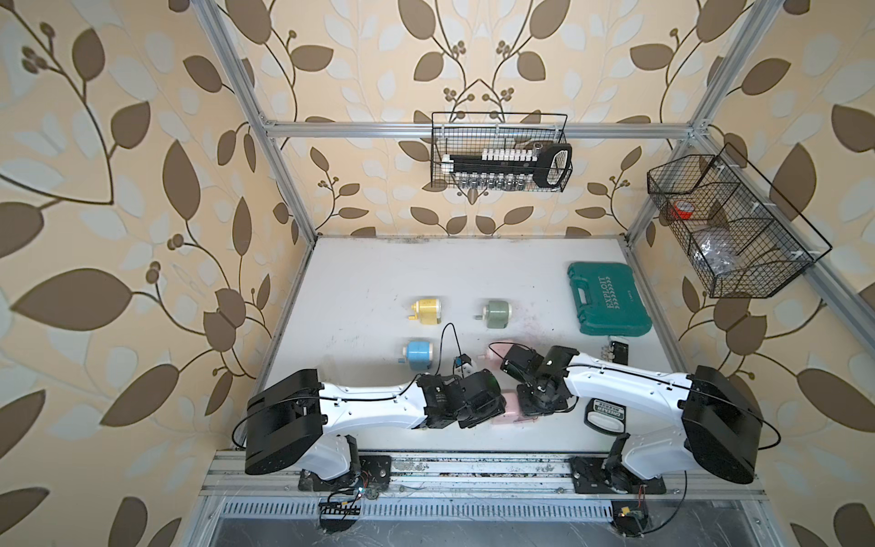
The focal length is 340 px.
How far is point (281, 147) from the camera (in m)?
0.999
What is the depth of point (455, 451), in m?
0.798
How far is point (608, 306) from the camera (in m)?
0.978
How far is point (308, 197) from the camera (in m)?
1.135
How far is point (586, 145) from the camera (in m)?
0.983
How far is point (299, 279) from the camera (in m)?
1.170
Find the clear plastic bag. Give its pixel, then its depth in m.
(708, 252), 0.715 m
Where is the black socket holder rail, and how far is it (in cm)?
(549, 162), 84.7 cm
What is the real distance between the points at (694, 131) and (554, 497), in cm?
99.1
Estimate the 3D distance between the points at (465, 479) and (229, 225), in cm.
83.0
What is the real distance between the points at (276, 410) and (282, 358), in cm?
55.3
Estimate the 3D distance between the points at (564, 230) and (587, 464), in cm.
77.2
